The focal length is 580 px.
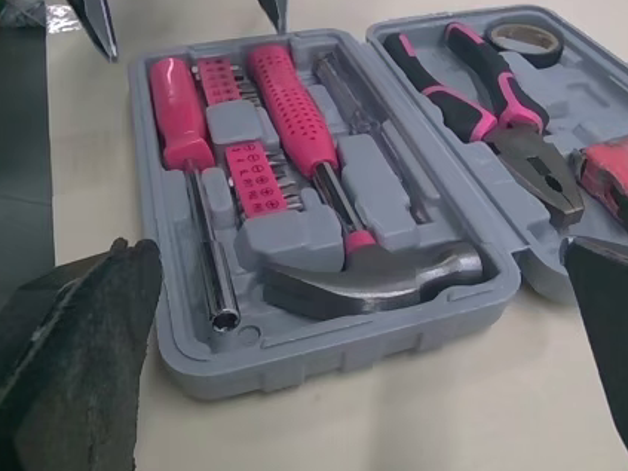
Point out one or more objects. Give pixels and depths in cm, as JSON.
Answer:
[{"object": "hammer", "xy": [371, 278], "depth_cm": 19.5}, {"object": "tape roll", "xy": [524, 34], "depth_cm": 33.4}]

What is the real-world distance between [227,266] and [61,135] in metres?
0.127

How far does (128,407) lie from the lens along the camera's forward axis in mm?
83

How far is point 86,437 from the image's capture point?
2.70 inches

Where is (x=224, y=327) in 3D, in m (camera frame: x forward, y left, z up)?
(0.184, 0.028, -0.028)

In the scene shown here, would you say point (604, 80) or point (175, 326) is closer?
point (175, 326)

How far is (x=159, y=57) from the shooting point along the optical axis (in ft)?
0.968

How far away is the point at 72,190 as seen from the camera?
0.818 ft

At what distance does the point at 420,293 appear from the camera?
194mm

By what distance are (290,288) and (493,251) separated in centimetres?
7.1

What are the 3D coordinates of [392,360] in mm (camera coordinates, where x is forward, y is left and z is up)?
(192, -26, -40)

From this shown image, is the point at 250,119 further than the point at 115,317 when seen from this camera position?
Yes

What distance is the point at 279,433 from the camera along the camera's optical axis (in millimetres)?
175

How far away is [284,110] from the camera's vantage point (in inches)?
10.35

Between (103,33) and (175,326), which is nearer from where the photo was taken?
(175,326)

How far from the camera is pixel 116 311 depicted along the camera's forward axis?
0.081 metres

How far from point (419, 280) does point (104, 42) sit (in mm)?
163

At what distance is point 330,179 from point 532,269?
3.31 inches
